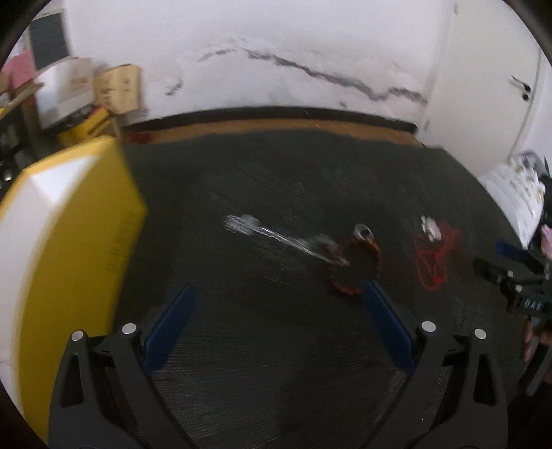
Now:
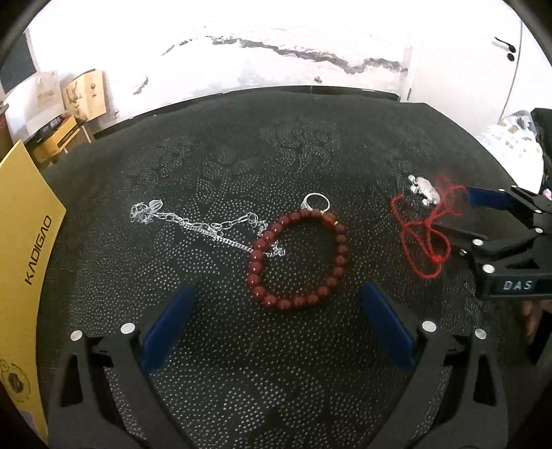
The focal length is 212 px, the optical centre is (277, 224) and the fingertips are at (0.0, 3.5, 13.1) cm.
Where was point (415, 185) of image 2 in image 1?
[425, 224]
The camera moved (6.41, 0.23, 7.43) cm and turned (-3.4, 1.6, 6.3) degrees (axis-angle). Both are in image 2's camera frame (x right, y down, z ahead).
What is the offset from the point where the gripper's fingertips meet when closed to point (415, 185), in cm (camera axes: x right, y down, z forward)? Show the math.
Match in image 1: (425, 224)
Lens distortion: too large to triangulate
Depth by eye ≈ 16.8 cm
Right of the camera ≈ 13.1 cm
Down from the camera ≈ -3.7 cm
From the fingertips = (right, down, depth) - fingertips = (13.1, -3.7, 16.8) - (0.0, 3.5, 13.1) = (13.1, -7.2, 3.7) cm
Is that point where the fingertips would close? no
